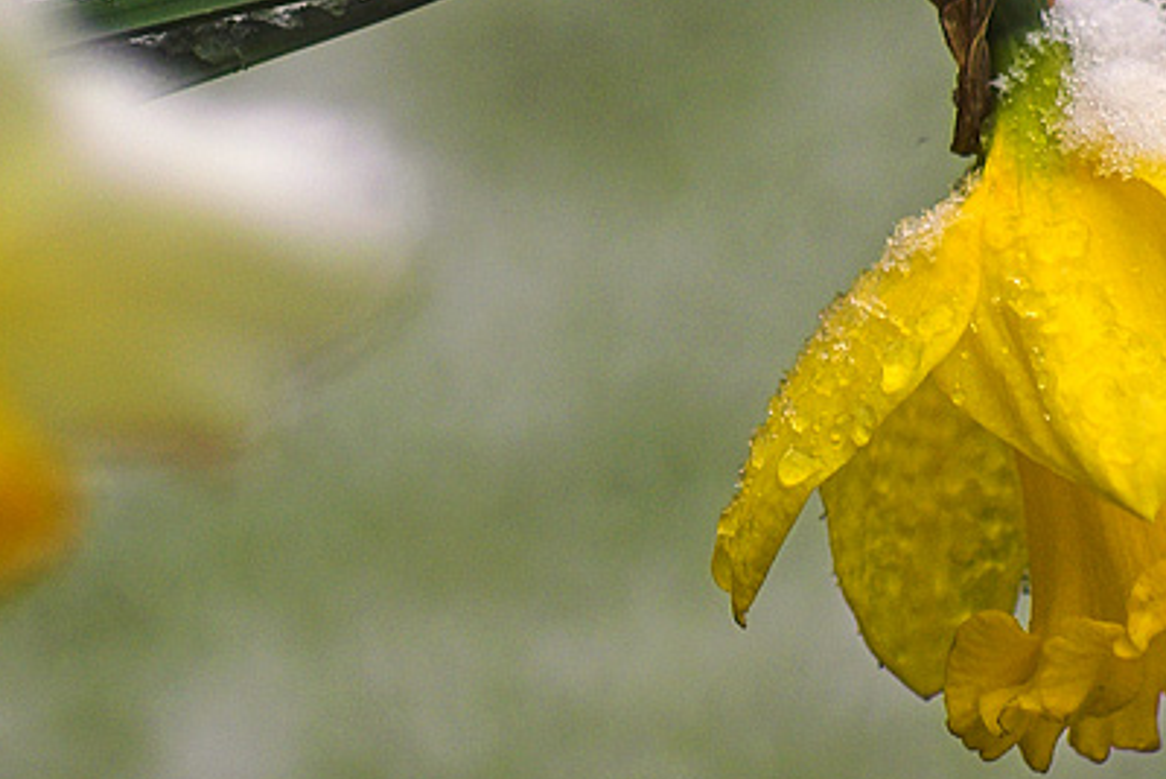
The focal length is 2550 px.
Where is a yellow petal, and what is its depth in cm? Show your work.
Position in the image: (849, 383)
Endpoints: (718, 584), (975, 191)
Size in the image = sqrt((975 - 718)^2 + (584 - 191)^2) = 470 px
True size: about 4.3 cm
Distance from the camera = focal length * true size / size in the image = 2550 * 4.3 / 470 = 23.3 cm
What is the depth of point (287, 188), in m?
0.143
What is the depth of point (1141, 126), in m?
0.235
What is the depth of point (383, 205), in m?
0.144
